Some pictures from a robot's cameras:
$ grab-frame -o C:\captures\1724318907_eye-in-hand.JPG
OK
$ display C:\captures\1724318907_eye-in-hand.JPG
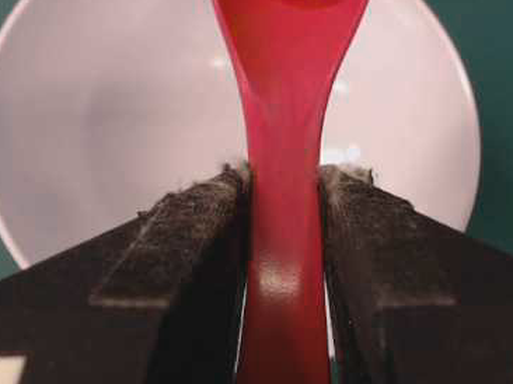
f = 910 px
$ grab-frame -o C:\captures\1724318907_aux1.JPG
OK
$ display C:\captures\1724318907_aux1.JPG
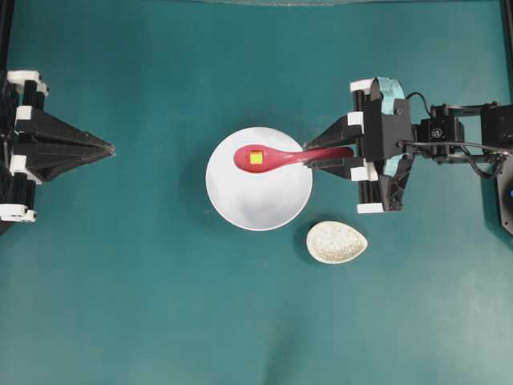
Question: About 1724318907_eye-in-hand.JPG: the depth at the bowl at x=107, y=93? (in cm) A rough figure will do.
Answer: About 32 centimeters from the camera.

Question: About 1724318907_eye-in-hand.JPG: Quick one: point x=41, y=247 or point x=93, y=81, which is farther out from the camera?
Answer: It's point x=93, y=81.

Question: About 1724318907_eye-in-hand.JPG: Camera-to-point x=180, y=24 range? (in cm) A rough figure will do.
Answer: The depth is 33 centimeters.

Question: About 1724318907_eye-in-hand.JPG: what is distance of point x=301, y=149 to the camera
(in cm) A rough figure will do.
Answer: I'd say 16 centimeters.

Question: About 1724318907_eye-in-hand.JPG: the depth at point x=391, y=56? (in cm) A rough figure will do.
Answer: About 32 centimeters from the camera.

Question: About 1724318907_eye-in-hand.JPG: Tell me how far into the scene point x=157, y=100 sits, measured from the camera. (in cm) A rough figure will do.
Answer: Depth: 33 centimeters.

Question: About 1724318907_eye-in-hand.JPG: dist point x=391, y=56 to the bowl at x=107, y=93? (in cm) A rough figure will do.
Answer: That's roughly 10 centimeters.

